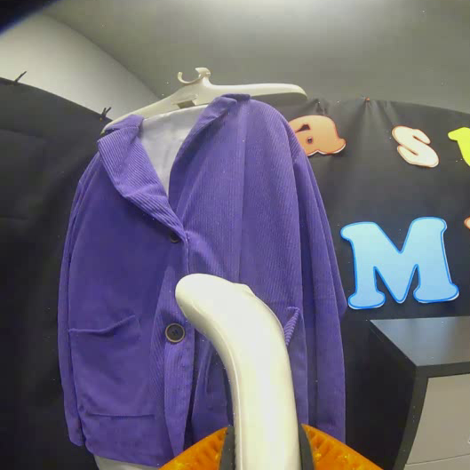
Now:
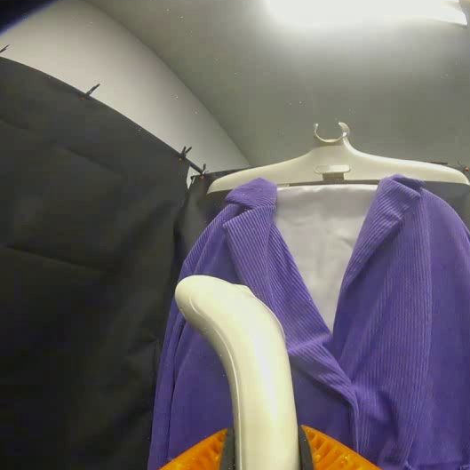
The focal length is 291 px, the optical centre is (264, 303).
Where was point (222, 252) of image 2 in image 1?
[100, 171]
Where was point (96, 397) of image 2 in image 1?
[40, 334]
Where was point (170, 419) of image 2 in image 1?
[69, 293]
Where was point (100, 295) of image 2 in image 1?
[33, 242]
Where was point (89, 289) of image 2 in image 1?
[23, 238]
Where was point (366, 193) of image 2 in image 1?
[203, 110]
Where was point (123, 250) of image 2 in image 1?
[50, 202]
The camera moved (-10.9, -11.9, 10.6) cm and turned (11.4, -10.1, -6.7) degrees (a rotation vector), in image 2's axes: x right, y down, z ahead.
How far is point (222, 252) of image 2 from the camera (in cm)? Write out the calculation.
Match in image 1: (100, 171)
Lens distortion: too large to triangulate
Depth by eye ≈ 30.4 cm
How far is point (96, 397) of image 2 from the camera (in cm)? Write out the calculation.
Match in image 1: (40, 334)
Lens distortion: too large to triangulate
Depth by eye ≈ 68.3 cm
